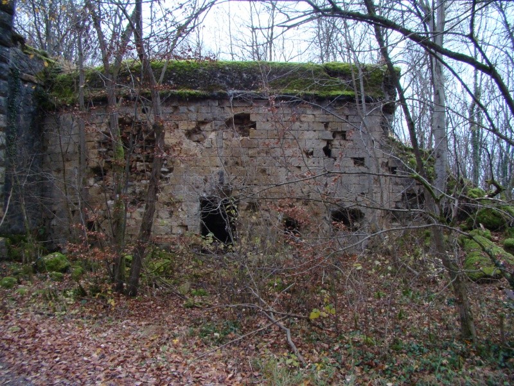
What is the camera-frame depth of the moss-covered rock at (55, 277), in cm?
738.3
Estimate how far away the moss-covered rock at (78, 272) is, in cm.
724.6
